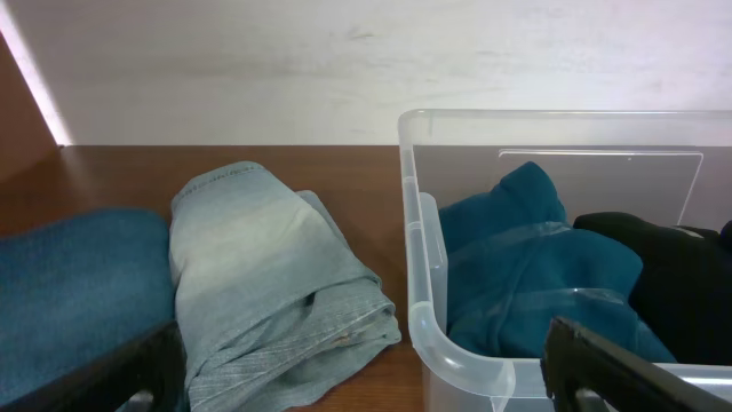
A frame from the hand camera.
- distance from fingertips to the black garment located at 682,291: 9.9 inches.
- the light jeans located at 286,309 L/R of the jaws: Left.
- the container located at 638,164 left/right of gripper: Right.
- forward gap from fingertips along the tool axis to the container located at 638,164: 10.6 inches.
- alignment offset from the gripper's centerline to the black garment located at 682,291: Right by 8.1 inches, down by 3.2 inches.
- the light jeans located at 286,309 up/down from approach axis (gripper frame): Down by 4.2 inches.
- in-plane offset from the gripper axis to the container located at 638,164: Right by 10.3 inches, down by 1.9 inches.
